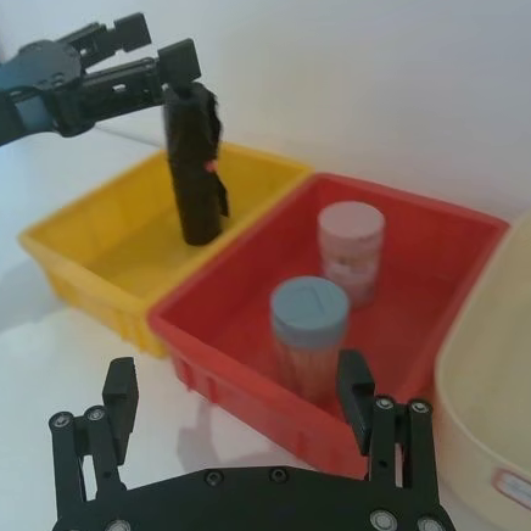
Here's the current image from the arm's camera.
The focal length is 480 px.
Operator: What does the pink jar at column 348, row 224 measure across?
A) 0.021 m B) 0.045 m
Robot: B)
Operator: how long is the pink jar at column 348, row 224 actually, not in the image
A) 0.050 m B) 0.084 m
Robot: B)
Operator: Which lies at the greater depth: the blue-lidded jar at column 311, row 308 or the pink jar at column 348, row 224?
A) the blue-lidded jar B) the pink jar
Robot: B)
